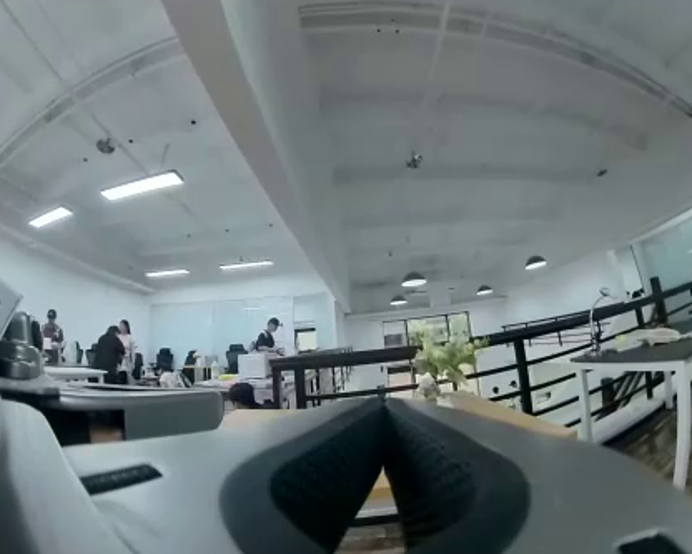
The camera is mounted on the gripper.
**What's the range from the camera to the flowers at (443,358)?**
69.3cm.

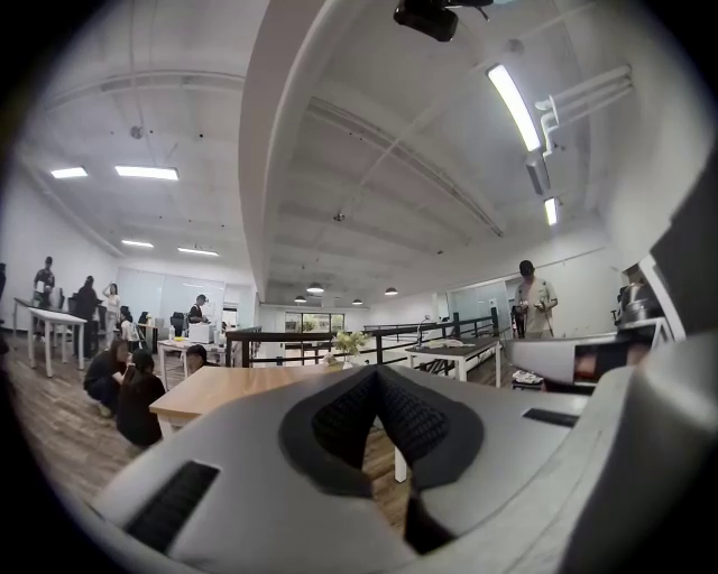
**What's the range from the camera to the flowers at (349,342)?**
94.6cm.

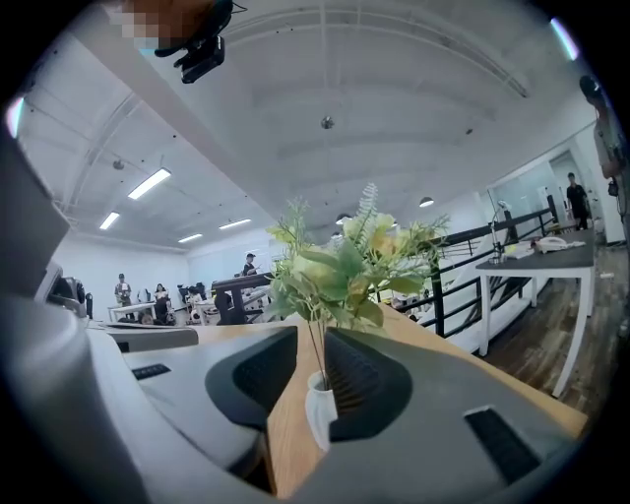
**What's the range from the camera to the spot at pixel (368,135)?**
271.2cm.

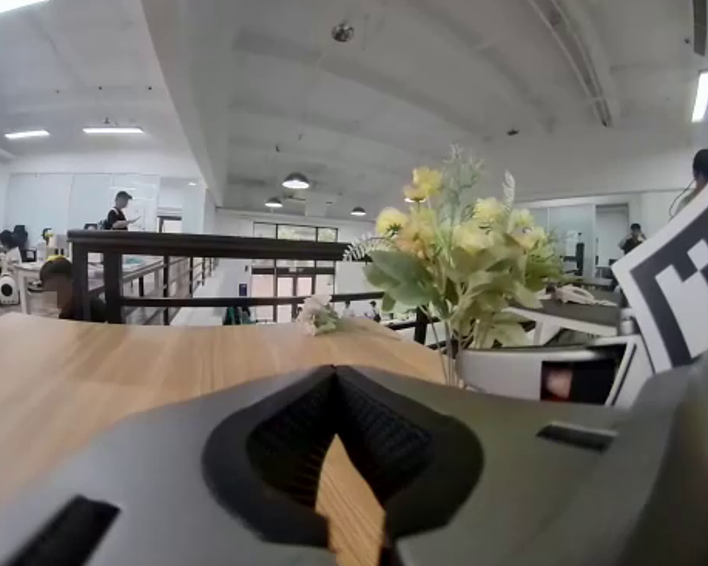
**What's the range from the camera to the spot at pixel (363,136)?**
436.5cm.

